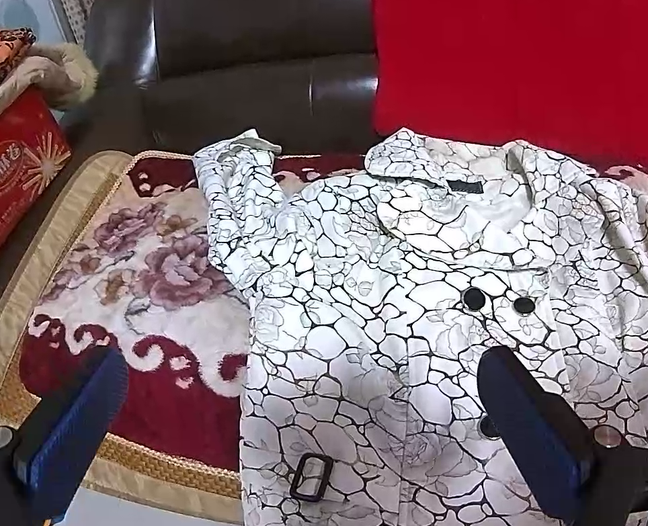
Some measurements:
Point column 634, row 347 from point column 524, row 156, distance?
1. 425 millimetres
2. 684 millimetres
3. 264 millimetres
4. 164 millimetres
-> 3
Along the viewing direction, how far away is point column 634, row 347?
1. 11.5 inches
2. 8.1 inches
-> 1
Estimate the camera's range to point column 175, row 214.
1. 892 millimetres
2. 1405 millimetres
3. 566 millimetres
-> 3
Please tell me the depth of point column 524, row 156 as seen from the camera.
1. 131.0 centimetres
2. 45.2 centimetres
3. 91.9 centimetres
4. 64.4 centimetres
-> 2
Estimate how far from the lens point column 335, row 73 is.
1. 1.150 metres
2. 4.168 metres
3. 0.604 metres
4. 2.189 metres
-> 3
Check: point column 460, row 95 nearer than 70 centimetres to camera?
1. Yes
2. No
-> 1
